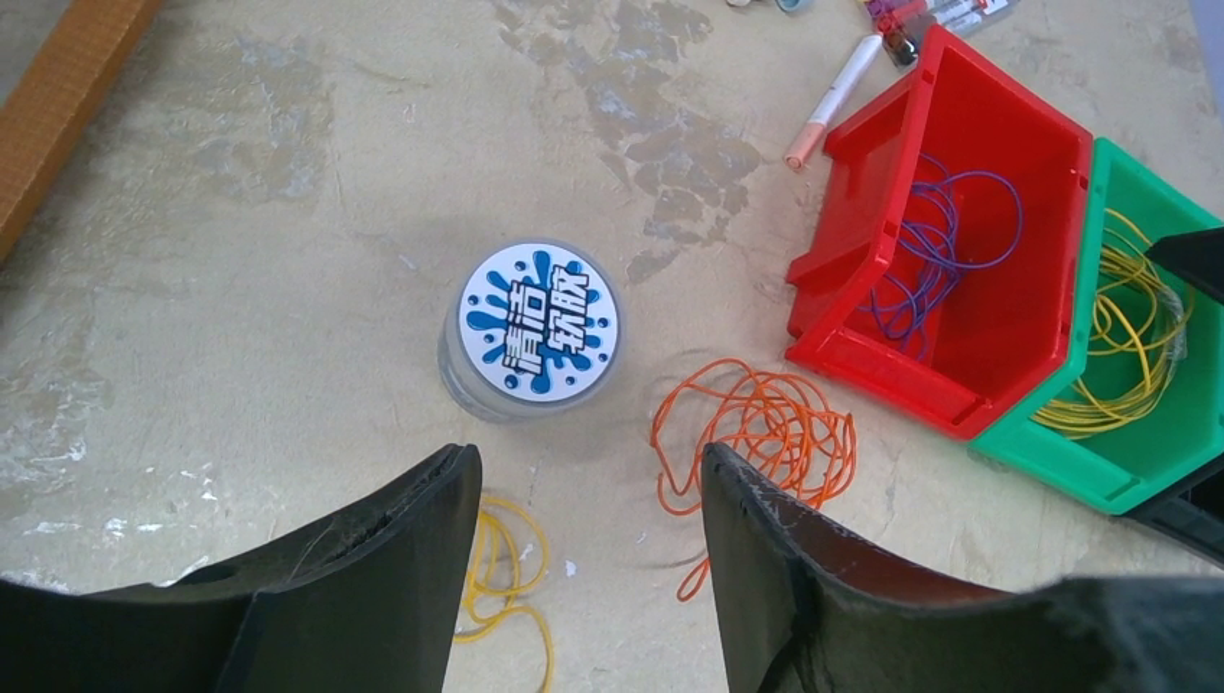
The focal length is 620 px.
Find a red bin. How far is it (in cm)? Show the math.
Location: (957, 114)
Endpoints: (876, 395), (1023, 86)
Apparent size = √((1023 - 876)² + (395 - 86)²) = 342 px
Real size ≈ 18.2 cm
Depth = focal length × real size / apparent size = 620 × 18.2 / 342 = 33.0 cm
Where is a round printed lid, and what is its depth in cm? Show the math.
Location: (537, 302)
Endpoints: (539, 243), (539, 403)
Apparent size = 403 - 243 = 160 px
Real size ≈ 5.9 cm
Depth = focal length × real size / apparent size = 620 × 5.9 / 160 = 22.9 cm
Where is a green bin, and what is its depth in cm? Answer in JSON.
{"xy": [1115, 468], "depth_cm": 34.9}
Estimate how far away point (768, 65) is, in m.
0.37
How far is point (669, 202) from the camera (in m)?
0.33
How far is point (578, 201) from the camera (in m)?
0.31
